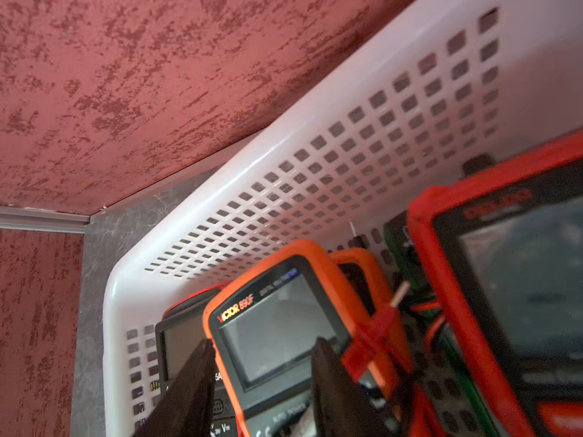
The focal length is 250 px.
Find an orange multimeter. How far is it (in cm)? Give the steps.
Position in the image: (293, 301)
Endpoints: (223, 380), (352, 288)
Span in pixels = sqrt((352 - 223)^2 + (380 - 288)^2) = 158 px
Actual span: about 8.1 cm
Depth = focal length * actual span / span in pixels = 250 * 8.1 / 158 = 12.8 cm
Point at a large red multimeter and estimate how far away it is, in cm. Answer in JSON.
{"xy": [512, 234], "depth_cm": 7.5}
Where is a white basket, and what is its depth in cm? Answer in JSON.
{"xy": [371, 140], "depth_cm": 12.9}
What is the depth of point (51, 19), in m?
0.159
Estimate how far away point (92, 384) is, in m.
0.435
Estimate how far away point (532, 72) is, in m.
0.106
